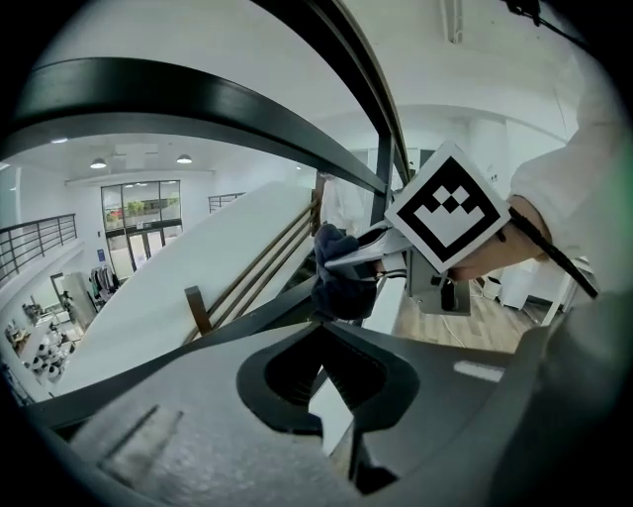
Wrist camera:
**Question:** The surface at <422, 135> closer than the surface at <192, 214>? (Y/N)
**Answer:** Y

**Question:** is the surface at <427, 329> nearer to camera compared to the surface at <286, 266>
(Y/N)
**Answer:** Y

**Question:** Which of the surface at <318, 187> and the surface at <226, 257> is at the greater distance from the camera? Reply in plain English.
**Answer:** I'd go with the surface at <318, 187>.

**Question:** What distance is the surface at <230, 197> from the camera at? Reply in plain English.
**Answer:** Somewhere near 4.45m.

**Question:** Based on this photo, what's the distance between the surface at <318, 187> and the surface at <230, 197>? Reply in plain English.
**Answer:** Around 3.71m, point to point.

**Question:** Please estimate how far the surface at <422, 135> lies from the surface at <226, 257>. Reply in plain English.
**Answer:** I'd say 4.42m.

